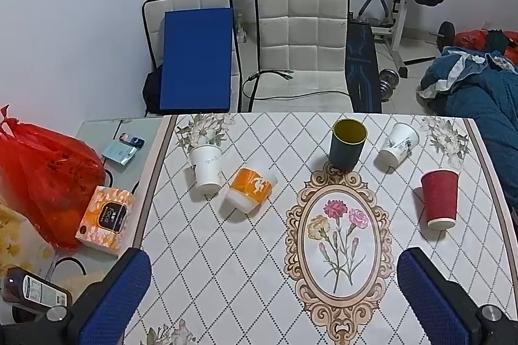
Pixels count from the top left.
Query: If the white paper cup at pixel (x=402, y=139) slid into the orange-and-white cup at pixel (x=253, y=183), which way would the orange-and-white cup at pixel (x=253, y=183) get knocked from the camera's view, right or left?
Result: left
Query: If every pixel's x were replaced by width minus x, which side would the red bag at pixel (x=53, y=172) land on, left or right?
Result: right
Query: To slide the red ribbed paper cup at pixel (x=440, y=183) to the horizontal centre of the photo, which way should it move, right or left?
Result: left
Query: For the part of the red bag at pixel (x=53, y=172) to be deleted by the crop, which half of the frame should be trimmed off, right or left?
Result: left
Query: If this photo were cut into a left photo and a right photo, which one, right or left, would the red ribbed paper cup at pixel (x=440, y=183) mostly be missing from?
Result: left
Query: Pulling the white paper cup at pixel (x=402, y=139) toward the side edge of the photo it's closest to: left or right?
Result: right
